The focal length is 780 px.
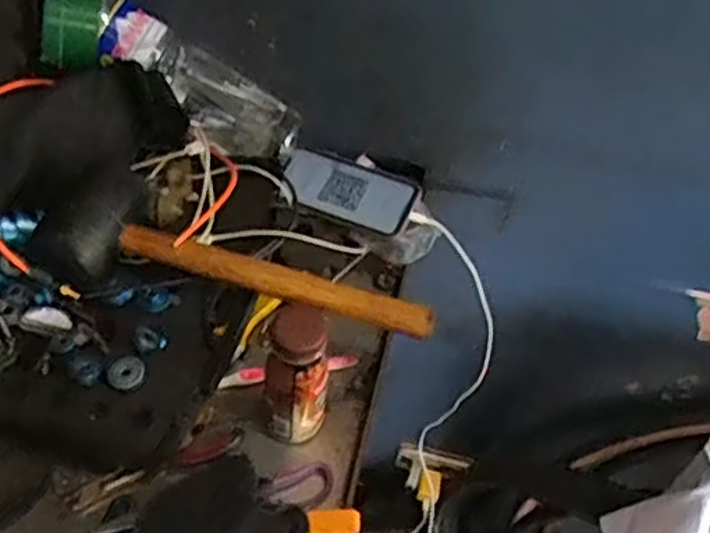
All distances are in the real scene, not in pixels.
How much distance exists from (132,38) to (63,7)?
6.7 cm

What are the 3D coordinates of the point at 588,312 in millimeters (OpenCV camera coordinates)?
(290, 57, 985)

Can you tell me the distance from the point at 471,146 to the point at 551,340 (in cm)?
34.4

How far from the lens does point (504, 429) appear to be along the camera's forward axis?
1.176 m

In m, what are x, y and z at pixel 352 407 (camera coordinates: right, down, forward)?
(-0.002, 0.124, 0.686)

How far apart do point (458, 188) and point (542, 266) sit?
0.502 ft

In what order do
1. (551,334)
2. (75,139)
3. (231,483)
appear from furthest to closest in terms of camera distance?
1. (551,334)
2. (75,139)
3. (231,483)

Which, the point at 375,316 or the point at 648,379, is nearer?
the point at 375,316

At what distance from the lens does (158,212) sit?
717 mm

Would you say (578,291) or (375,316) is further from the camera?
(578,291)

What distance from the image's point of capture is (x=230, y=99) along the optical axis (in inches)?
31.52

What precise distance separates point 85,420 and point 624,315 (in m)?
0.655

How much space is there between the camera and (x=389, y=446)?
123.6 cm

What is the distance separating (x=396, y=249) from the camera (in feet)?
2.587

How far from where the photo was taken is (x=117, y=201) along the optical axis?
0.671 meters

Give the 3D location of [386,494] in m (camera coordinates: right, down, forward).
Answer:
(0.050, 0.370, 1.262)

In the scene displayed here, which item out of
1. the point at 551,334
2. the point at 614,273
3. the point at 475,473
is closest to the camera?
the point at 614,273

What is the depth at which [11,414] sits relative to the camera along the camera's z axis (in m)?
0.605

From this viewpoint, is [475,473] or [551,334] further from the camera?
[475,473]

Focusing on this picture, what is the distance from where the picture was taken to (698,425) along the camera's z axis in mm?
1027

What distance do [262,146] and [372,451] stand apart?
61.7 cm

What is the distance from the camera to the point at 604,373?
1.055m

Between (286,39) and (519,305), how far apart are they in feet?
1.501
